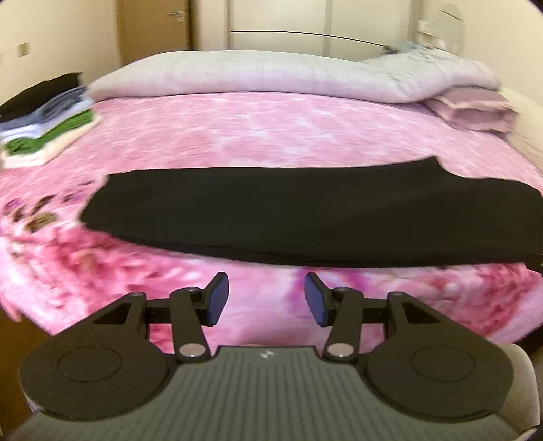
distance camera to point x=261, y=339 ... 20.8 cm
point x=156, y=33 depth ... 157.2 cm
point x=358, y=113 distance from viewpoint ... 67.0 cm
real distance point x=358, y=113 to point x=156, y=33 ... 197.4 cm
